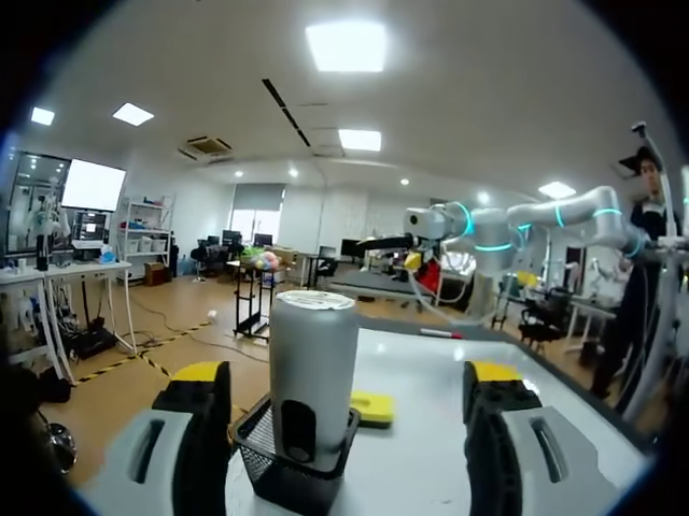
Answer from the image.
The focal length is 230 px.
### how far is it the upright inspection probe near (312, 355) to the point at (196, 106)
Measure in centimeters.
approx. 332.2 centimeters

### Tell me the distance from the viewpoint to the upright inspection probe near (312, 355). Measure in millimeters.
approx. 102 millimeters

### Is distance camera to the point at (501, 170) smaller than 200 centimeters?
no

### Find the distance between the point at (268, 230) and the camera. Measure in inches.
approx. 195.2 inches

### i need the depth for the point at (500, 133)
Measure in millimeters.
approx. 1989 millimeters

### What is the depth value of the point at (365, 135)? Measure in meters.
approx. 2.828 meters

